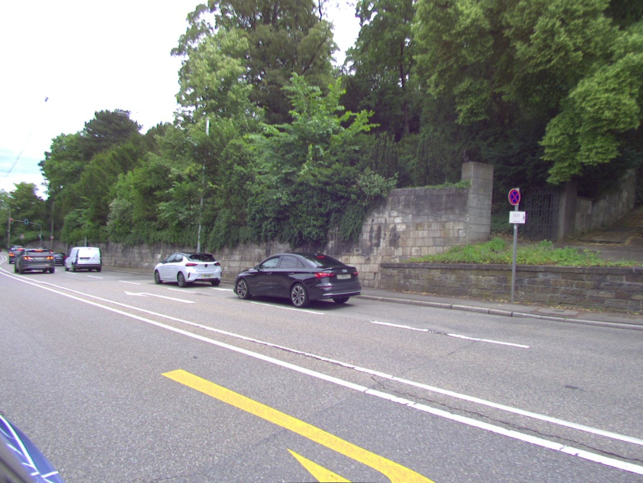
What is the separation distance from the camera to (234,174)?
66.6 feet

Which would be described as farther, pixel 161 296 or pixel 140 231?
pixel 140 231

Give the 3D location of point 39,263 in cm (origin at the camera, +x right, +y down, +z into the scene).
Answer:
(-1799, 137, 2621)

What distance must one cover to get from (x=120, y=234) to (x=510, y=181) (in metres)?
30.5

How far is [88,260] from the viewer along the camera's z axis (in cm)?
2923

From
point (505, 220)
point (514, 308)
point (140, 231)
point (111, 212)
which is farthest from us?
point (111, 212)

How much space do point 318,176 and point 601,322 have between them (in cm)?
1044

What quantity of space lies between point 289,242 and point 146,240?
16.6 meters

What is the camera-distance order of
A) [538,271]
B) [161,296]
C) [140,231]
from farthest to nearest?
[140,231], [161,296], [538,271]

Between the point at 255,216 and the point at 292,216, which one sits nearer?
the point at 292,216

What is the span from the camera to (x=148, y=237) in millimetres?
29636

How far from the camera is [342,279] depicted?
9509mm

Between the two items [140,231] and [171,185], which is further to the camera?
[140,231]

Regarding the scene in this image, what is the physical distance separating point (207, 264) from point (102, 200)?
89.0ft

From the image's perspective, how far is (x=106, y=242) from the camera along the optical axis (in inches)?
1499

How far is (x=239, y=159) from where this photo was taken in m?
20.4

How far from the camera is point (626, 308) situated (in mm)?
8783

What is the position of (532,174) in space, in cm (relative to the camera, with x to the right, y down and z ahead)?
(840, -260, 1566)

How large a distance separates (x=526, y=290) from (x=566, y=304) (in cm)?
98

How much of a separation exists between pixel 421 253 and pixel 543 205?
21.1ft

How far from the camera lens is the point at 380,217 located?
46.2ft

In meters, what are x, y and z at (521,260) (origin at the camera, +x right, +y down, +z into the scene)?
(5.48, 0.51, 10.77)

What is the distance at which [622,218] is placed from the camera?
20002mm
